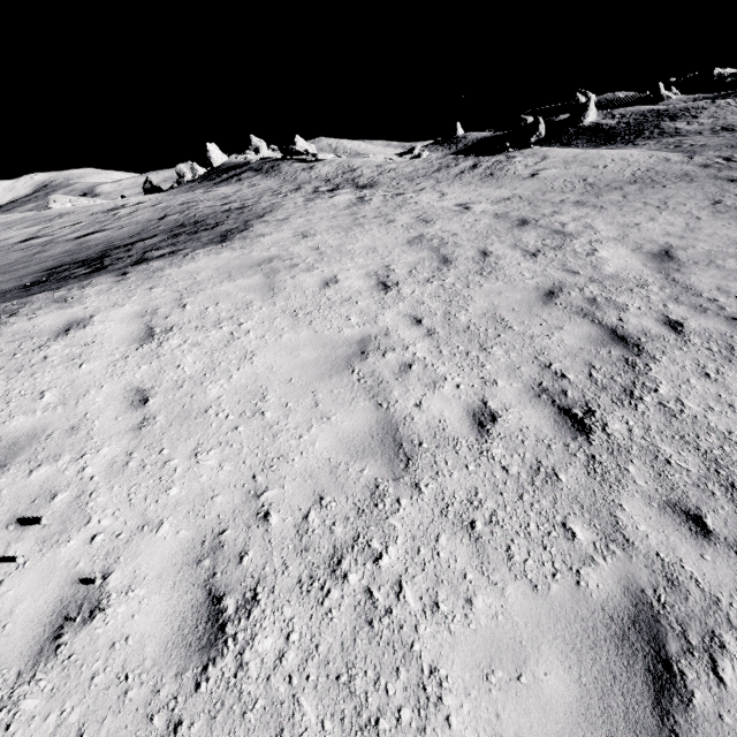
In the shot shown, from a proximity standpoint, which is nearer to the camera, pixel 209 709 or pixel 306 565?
pixel 209 709

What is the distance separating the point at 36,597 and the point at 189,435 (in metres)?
1.72

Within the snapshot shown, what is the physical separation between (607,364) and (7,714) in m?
6.68

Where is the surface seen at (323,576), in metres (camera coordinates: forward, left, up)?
(2.97, 0.37, -1.68)

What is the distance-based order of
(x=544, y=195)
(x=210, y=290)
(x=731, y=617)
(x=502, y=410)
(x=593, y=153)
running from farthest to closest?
1. (x=593, y=153)
2. (x=544, y=195)
3. (x=210, y=290)
4. (x=502, y=410)
5. (x=731, y=617)

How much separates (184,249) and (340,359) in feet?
22.4

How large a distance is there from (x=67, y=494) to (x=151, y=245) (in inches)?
363

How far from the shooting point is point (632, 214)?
37.5 feet

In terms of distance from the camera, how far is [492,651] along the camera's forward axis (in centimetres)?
259

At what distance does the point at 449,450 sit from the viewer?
13.0 feet

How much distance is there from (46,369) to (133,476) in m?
2.34

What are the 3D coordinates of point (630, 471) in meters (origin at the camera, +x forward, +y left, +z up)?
(3.74, -2.66, -1.05)

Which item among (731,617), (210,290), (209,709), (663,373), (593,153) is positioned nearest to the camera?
(209,709)

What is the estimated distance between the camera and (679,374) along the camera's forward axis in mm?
4898

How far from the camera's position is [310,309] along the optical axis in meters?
6.28

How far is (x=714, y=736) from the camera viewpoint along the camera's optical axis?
2.24 meters

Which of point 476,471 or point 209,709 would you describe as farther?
point 476,471

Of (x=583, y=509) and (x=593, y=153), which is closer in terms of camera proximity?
(x=583, y=509)

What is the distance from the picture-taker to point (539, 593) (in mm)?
2869

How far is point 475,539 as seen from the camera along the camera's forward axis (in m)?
3.20

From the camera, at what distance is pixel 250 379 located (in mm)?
4855

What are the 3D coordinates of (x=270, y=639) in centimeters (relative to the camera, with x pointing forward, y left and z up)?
(264, 71, -194)

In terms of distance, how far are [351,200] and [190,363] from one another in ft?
44.1
